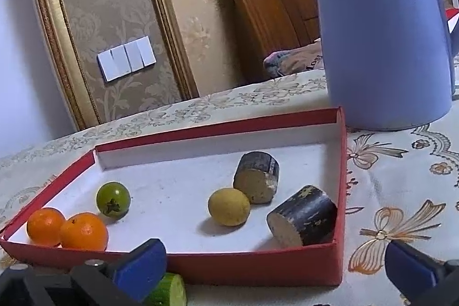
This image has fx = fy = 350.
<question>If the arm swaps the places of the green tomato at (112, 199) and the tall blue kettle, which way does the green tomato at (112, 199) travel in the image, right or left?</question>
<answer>right</answer>
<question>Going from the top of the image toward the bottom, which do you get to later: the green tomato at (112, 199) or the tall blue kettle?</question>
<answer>the green tomato</answer>
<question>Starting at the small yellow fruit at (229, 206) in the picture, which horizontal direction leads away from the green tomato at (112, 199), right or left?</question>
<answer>right</answer>
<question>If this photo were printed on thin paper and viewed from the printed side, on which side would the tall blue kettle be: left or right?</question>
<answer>right</answer>
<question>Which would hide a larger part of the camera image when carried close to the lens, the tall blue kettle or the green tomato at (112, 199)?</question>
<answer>the tall blue kettle</answer>
